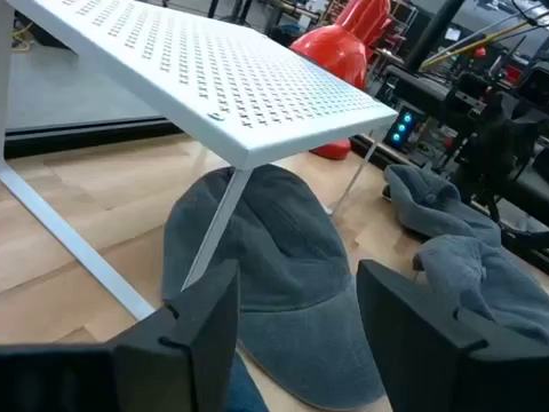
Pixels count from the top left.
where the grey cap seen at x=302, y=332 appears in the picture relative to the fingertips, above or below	below
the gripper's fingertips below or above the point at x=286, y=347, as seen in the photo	above
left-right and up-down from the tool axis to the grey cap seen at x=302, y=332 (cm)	right by 1.4; down by 11.1
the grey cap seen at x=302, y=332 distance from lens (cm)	25.3
